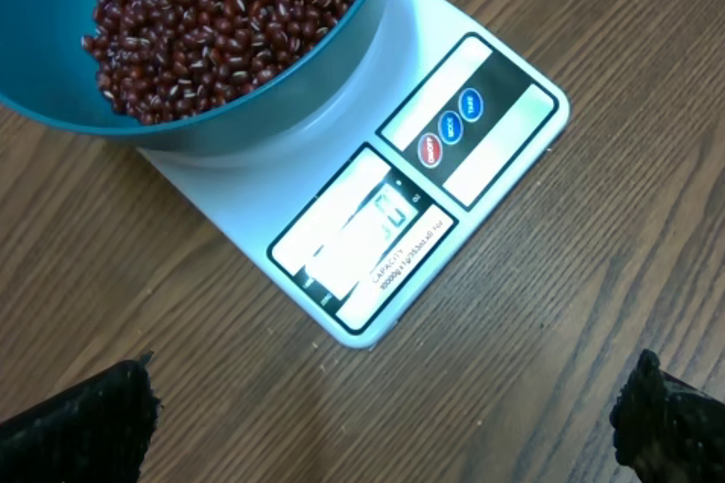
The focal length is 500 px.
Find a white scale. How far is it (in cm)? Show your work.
Location: (351, 204)
Endpoints: (251, 258), (473, 21)
Size in the image = sqrt((473 - 251)^2 + (258 - 21)^2) = 325 px
Actual size: about 15.1 cm
Depth = focal length * actual size / size in the image = 500 * 15.1 / 325 = 23.2 cm
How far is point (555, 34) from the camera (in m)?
0.25
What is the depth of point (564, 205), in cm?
23.1
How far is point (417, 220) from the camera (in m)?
0.22
